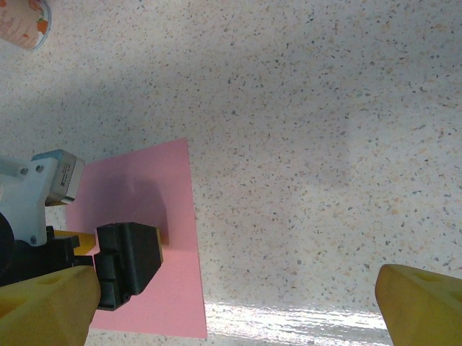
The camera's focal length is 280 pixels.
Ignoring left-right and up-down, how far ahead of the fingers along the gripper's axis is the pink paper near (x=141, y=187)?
Roughly 0.202 meters ahead of the tips.
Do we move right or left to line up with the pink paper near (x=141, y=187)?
left
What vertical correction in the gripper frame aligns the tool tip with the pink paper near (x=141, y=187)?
The gripper should go 0.075 meters down.
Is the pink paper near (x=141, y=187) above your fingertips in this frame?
Yes.
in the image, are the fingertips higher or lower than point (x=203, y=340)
The fingertips are higher in the image.
